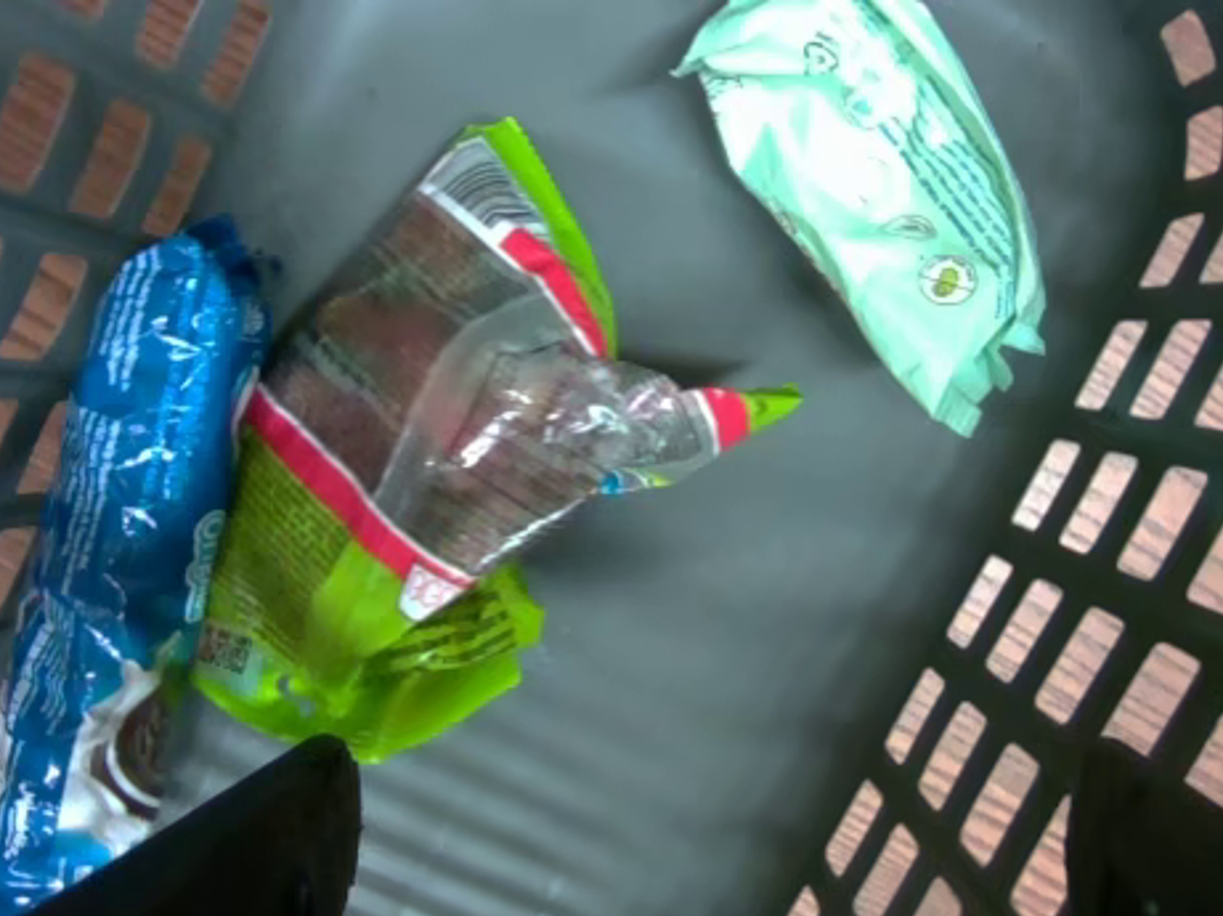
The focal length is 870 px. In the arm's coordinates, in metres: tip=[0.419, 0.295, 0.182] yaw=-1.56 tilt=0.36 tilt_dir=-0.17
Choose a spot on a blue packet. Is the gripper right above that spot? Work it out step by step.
Blue packet: pixel (133, 513)
Where the gripper would land: (660, 542)
Gap right in the picture ≈ -0.121 m
Gap up in the picture ≈ 0.015 m
Picture right, in the arm's axes = (cos(yaw), sin(yaw)) = (cos(-1.56), sin(-1.56)) = (0.011, -1.000)
Picture up, in the arm's axes = (-sin(yaw), cos(yaw)) = (1.000, 0.011)
Move = gap right × picture right + gap up × picture up = -0.121 × (0.011, -1.000) + 0.015 × (1.000, 0.011) = (0.014, 0.121) m
Goal = tip + move = (0.419, 0.295) + (0.014, 0.121) = (0.433, 0.416) m
Length of the move = √(0.014² + 0.121²) = 0.122 m
Lined up (within 0.02 m)? 0.122 ≥ 0.02, so no
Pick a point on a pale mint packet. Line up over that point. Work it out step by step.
Pale mint packet: pixel (866, 155)
Where the gripper would land: (660, 542)
Gap right in the picture ≈ 0.049 m
Gap up in the picture ≈ 0.101 m
Picture right, in the arm's axes = (cos(yaw), sin(yaw)) = (cos(-1.56), sin(-1.56)) = (0.011, -1.000)
Picture up, in the arm's axes = (-sin(yaw), cos(yaw)) = (1.000, 0.011)
Move = gap right × picture right + gap up × picture up = 0.049 × (0.011, -1.000) + 0.101 × (1.000, 0.011) = (0.102, -0.048) m
Goal = tip + move = (0.419, 0.295) + (0.102, -0.048) = (0.521, 0.247) m
Length of the move = √(0.102² + (-0.048)²) = 0.113 m
Lined up before moving (within 0.02 m)? 0.113 ≥ 0.02, so no
